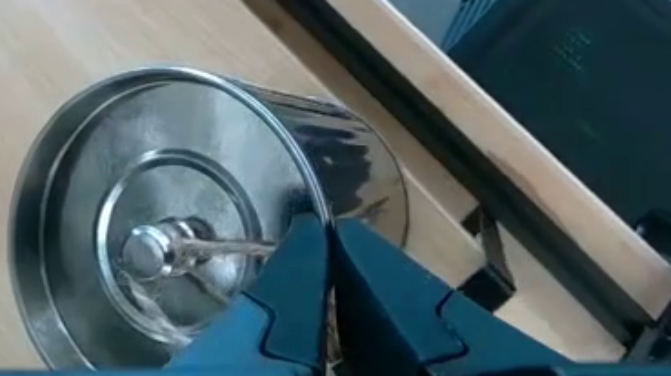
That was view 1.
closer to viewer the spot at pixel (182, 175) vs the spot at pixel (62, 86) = spot at pixel (182, 175)
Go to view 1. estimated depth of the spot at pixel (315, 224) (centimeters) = 10.1
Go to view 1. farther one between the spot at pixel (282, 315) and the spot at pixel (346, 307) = spot at pixel (346, 307)
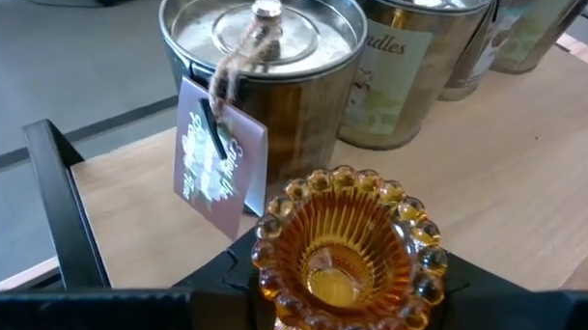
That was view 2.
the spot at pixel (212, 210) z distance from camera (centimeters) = 11.4
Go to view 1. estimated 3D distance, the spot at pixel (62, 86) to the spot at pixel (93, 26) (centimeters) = 2.6
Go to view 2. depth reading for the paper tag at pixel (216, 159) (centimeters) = 10.4
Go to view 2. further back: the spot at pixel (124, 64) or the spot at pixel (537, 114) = spot at pixel (124, 64)
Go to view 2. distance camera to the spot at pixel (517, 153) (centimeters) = 20.6
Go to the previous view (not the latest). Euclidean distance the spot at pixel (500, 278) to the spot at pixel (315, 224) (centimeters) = 10.3
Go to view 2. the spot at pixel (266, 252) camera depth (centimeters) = 7.1
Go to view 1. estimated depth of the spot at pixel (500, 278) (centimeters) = 18.7
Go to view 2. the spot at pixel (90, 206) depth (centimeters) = 15.9
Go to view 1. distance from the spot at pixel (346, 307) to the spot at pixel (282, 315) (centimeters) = 2.4
